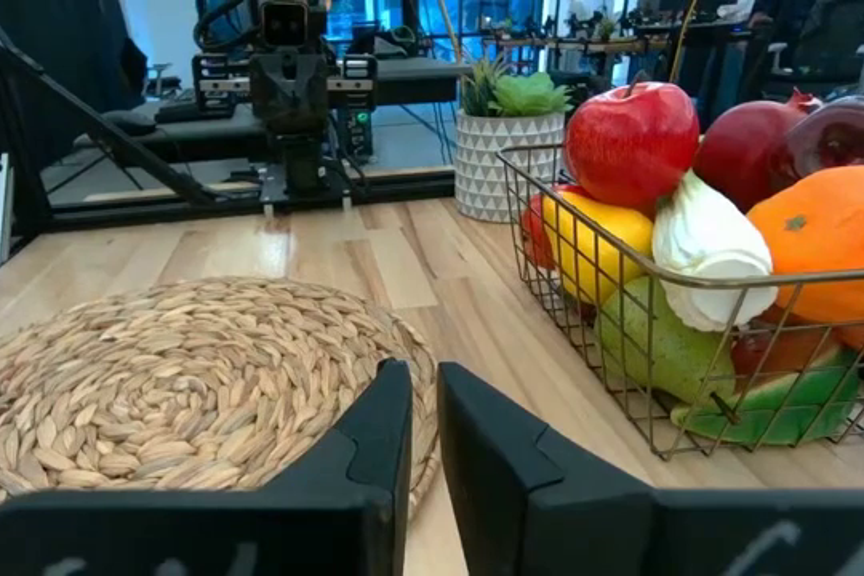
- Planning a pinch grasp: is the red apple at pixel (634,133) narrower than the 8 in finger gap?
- yes
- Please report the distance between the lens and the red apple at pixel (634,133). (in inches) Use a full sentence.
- Along the camera's viewing axis, the red apple at pixel (634,133) is 12.8 in out.
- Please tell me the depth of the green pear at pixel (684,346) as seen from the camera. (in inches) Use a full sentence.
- The z-distance from the camera to the green pear at pixel (684,346) is 11.2 in.
